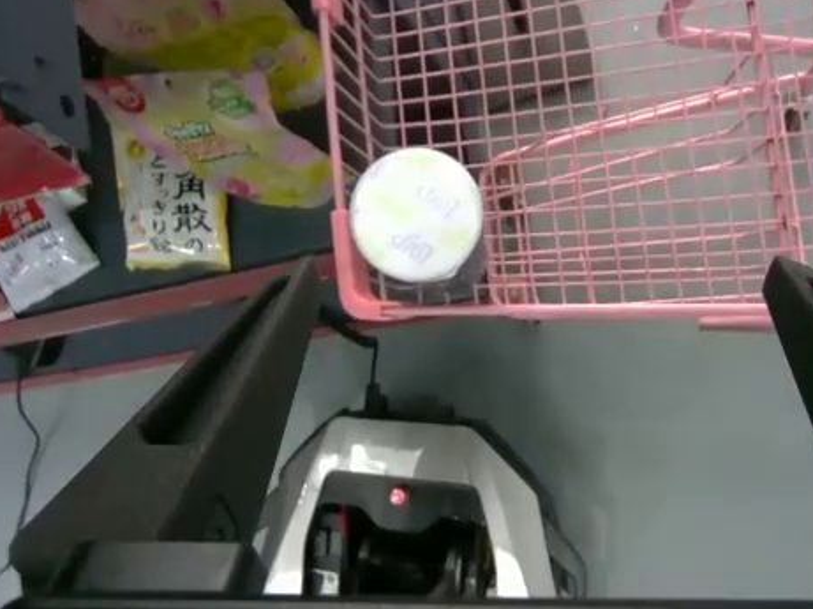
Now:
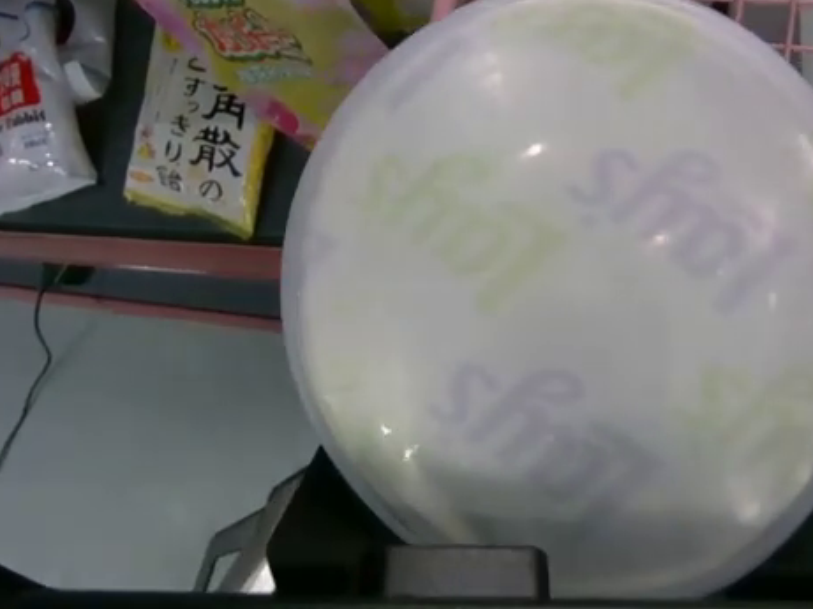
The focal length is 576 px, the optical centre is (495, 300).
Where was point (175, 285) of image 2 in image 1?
[142, 339]
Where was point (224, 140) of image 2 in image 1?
[194, 209]
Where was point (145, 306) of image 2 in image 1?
[120, 365]
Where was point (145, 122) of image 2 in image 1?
[131, 211]
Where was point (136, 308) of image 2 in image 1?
[112, 368]
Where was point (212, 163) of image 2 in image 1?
[190, 227]
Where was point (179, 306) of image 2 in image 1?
[151, 356]
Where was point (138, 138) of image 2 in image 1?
[128, 224]
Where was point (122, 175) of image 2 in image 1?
[122, 252]
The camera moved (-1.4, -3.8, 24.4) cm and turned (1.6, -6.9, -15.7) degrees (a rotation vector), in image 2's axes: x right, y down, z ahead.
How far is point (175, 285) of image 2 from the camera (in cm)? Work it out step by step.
Same point in image 1: (142, 339)
Lens distortion: small
Without the rotation = (142, 339) rotated by (-1.6, 6.9, 15.7) degrees = (231, 270)
Disparity in x = 231 - 175 = 56 px
Pixels from centre = 231 - 495 = -264 px
Depth = (focal length × move right - pixels from centre × move ahead) / disparity = (576 × (-1.4) - (-264) × 24.4) / 56 = (-806.4 - (-6441.6)) / 56 = 5635.2 / 56 = 100.6 cm
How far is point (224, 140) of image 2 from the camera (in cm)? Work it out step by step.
Same point in image 1: (194, 209)
Lens distortion: small
Without the rotation = (194, 209) rotated by (-1.6, 6.9, 15.7) degrees = (309, 165)
Disparity in x = 309 - 224 = 85 px
Pixels from centre = 309 - 495 = -186 px
Depth = (focal length × move right - pixels from centre × move ahead) / disparity = (576 × (-1.4) - (-186) × 24.4) / 85 = (-806.4 - (-4538.4)) / 85 = 3732 / 85 = 43.9 cm
